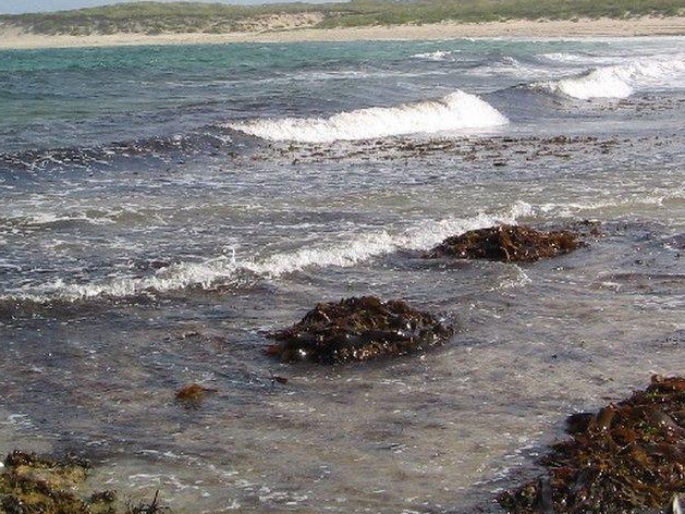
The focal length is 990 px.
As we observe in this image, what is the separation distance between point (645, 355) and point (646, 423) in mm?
1552

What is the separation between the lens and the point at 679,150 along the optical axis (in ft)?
58.0

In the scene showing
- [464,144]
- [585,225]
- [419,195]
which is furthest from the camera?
[464,144]

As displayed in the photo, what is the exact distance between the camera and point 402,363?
7.37 m

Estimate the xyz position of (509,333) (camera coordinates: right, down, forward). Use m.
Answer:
(1.32, 0.61, 7.95)

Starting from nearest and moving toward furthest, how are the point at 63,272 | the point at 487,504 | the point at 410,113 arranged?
the point at 487,504, the point at 63,272, the point at 410,113

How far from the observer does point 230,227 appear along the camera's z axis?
1190 cm

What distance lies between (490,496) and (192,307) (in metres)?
4.17

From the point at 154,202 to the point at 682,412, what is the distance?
8934 millimetres

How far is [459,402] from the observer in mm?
6530

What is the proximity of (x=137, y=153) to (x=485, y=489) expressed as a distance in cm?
1366

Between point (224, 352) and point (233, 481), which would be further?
point (224, 352)

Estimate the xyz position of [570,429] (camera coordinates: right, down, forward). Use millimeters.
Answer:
(1375, 1046, 6076)

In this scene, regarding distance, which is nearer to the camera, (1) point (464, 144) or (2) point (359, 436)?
(2) point (359, 436)

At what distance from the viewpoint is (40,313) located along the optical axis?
336 inches

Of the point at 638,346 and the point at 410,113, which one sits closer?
the point at 638,346

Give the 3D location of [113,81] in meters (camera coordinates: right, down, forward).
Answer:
(-8.46, -6.51, 36.07)

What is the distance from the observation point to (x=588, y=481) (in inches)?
208

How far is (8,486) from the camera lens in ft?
16.9

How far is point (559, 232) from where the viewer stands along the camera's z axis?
36.3ft

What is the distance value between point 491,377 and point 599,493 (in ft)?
5.96

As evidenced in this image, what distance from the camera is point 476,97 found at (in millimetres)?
27163

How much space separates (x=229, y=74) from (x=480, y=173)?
25.0 meters
